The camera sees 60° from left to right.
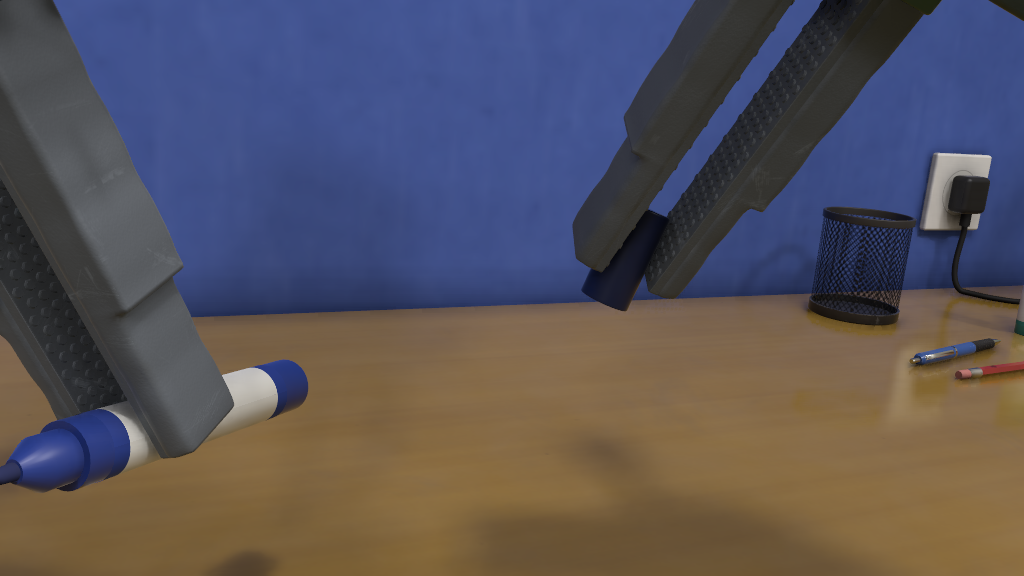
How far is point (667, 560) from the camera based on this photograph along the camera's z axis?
383 millimetres

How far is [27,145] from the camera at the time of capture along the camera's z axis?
0.197 m

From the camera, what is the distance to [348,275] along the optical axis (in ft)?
2.381

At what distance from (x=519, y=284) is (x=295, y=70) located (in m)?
0.265

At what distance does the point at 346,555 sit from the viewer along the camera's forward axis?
0.368 metres

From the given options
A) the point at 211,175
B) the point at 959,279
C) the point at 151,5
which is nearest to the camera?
the point at 151,5

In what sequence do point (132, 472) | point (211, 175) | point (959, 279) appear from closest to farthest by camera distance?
point (132, 472)
point (211, 175)
point (959, 279)

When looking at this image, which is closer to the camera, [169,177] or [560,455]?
[560,455]

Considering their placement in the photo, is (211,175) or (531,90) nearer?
(211,175)

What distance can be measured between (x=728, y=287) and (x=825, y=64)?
647mm

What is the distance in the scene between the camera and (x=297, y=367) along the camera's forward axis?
0.305m

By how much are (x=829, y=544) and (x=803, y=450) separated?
0.111 meters

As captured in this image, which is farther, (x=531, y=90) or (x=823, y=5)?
(x=531, y=90)

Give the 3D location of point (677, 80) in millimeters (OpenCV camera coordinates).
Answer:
(48, -61, 258)

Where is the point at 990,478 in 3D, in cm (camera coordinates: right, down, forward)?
(26.8, 10.7, 49.5)

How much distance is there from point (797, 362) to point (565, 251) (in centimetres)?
22.8

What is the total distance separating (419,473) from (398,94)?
1.184 feet

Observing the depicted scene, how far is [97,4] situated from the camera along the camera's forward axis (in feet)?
1.991

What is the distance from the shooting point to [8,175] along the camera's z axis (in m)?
0.203

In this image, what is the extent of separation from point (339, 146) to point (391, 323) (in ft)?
0.478

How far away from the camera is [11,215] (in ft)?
0.745

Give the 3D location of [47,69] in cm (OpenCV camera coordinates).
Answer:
(-10.6, -5.0, 20.2)

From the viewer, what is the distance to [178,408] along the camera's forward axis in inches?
9.13
